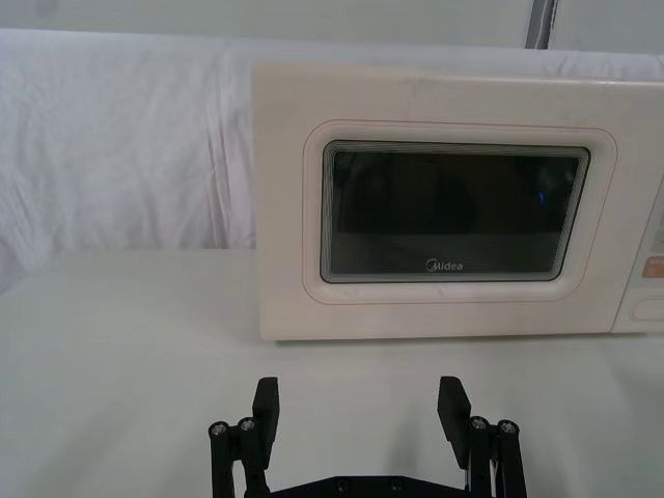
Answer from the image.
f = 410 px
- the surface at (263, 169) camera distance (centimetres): 31.9
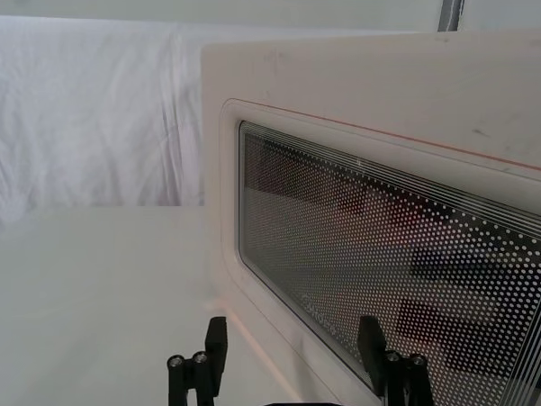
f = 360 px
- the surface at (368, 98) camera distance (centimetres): 17.4
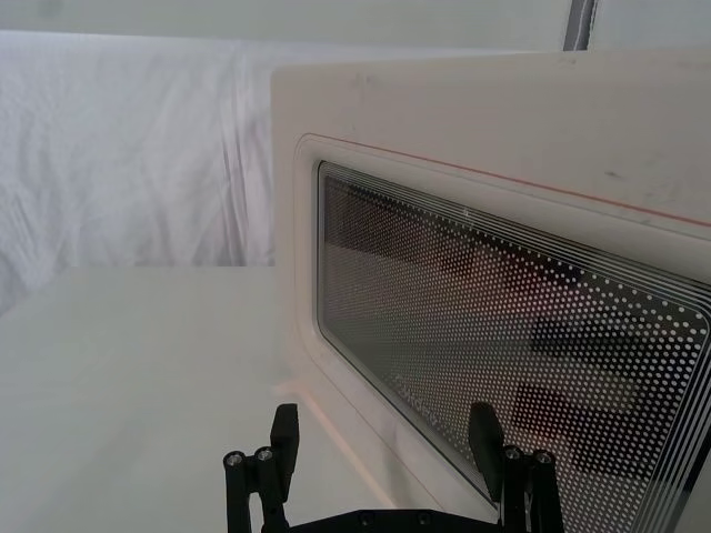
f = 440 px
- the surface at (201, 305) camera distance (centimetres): 51.4
